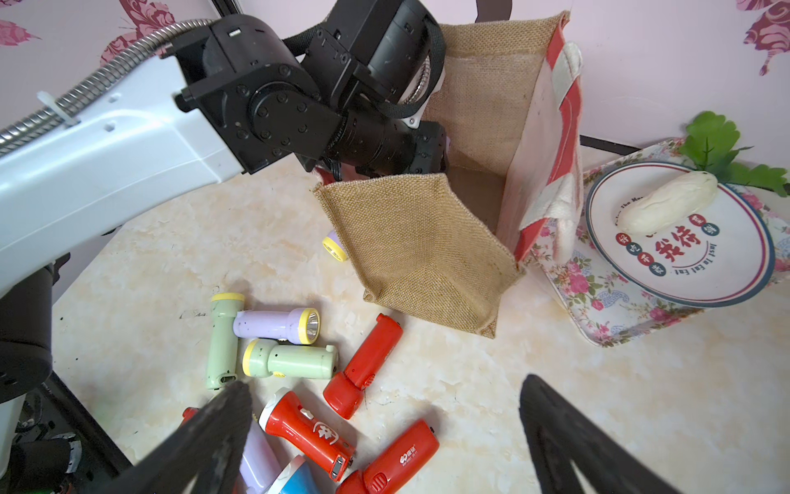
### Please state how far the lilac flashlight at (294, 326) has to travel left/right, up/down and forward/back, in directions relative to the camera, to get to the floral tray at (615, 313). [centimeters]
Right by 42.0 cm, then up by 2.1 cm, then back by 1.9 cm

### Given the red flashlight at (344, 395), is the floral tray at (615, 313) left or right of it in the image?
Right

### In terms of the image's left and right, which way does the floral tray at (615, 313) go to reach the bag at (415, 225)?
Left

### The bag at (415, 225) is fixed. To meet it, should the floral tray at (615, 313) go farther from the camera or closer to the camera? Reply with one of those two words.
Closer

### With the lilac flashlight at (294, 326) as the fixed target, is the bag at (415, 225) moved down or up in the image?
Down

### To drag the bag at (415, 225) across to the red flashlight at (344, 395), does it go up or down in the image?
Down

